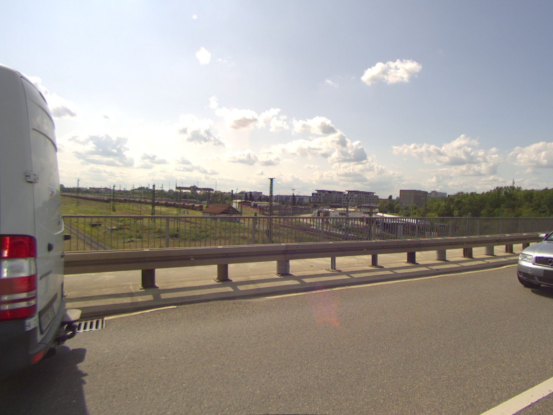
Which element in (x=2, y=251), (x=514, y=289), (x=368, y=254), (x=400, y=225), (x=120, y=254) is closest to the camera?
(x=2, y=251)

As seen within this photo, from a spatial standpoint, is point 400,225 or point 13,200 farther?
point 400,225

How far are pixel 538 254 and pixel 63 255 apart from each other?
25.0 feet

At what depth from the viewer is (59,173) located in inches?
102

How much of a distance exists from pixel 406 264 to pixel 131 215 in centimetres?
696

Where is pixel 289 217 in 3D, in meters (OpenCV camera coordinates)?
(0.43, 0.28, 10.40)

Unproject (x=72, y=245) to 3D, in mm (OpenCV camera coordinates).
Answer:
(-1563, 283, 2688)

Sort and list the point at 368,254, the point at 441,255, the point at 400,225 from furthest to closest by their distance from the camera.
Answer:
the point at 400,225
the point at 441,255
the point at 368,254

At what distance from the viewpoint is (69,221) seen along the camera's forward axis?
2590 mm

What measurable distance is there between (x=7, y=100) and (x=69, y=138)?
0.44 m

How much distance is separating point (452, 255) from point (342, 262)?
4049 mm

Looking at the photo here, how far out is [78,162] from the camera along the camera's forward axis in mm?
2738

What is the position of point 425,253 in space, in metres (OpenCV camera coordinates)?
(4.65, 1.37, 10.34)

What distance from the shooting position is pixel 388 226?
40.9 feet

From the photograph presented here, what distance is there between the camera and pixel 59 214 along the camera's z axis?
2.57m

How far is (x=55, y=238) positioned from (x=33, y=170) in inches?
19.2

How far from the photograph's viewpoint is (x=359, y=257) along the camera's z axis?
9.30 m

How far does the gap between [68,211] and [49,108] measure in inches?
29.7

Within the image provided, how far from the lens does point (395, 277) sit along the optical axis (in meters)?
7.55

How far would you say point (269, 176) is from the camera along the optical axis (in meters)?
75.2

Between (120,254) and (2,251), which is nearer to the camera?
(2,251)

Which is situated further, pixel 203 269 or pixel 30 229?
pixel 203 269

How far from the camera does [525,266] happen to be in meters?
6.44
